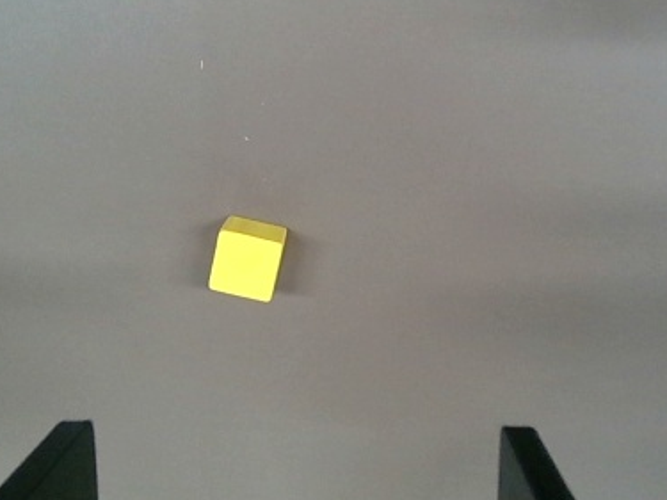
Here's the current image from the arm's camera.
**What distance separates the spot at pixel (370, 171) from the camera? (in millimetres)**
The spot at pixel (370, 171) is at a depth of 561mm.

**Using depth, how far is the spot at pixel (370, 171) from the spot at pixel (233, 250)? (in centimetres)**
Taking depth into account, the spot at pixel (370, 171) and the spot at pixel (233, 250) are 12.8cm apart.

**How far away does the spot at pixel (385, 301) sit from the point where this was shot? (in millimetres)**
The depth of the spot at pixel (385, 301) is 594mm.

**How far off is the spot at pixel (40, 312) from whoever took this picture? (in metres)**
In this image, the depth of the spot at pixel (40, 312) is roughly 0.601m.

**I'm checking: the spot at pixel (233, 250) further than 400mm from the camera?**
yes

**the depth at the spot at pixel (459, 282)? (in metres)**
The camera sees the spot at pixel (459, 282) at a depth of 0.588m.

